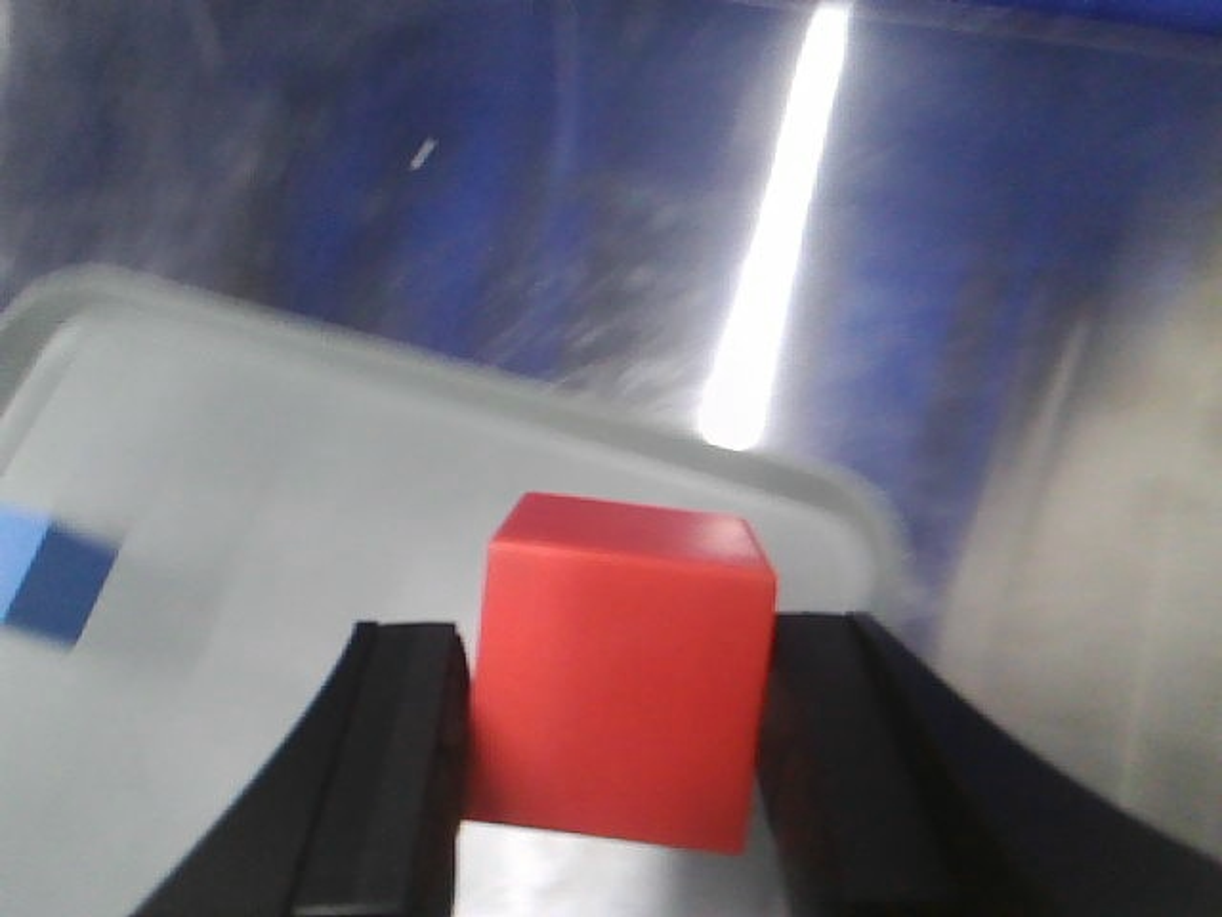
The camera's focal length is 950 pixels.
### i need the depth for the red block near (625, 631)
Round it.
10 cm

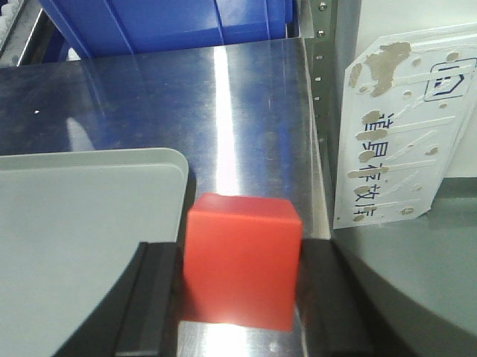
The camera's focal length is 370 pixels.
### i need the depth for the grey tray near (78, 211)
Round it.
36 cm

